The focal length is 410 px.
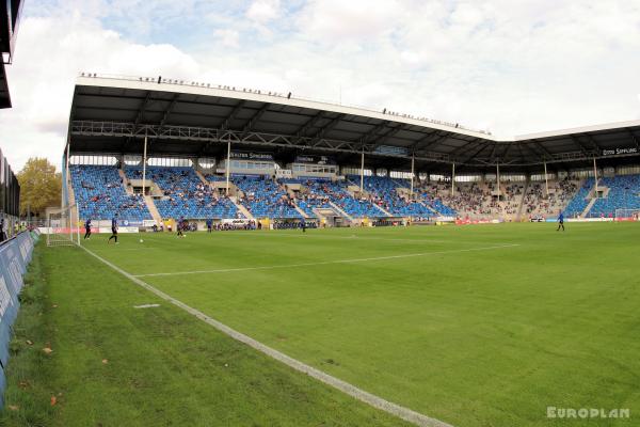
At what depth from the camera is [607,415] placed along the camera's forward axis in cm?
357

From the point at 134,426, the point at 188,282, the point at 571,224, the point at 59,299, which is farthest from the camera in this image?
the point at 571,224

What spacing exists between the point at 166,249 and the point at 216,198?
39044 millimetres

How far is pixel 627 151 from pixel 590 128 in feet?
38.5

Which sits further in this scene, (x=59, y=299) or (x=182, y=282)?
(x=182, y=282)

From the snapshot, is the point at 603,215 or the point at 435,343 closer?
the point at 435,343

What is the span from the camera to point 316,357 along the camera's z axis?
5.25 meters

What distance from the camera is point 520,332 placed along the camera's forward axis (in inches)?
241

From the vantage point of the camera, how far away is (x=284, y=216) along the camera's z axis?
6172cm

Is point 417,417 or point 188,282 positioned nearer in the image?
point 417,417

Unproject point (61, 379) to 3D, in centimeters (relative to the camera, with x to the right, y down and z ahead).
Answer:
(-288, 185, 462)

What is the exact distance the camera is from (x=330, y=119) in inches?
2333

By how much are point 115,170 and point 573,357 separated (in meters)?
66.7

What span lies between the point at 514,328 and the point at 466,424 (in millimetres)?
3339

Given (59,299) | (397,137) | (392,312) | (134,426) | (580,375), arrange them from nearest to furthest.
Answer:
(134,426) → (580,375) → (392,312) → (59,299) → (397,137)

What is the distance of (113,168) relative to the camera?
62688 mm

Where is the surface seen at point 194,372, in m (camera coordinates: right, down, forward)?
(-1.45, 1.83, 4.78)

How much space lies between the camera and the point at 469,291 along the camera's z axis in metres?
9.36

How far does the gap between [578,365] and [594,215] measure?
8345 centimetres

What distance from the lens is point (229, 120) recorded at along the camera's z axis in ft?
184

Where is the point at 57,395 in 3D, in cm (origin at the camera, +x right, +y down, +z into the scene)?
(-267, 185, 421)

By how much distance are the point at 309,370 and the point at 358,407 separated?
3.48 ft

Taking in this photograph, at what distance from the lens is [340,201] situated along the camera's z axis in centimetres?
7062
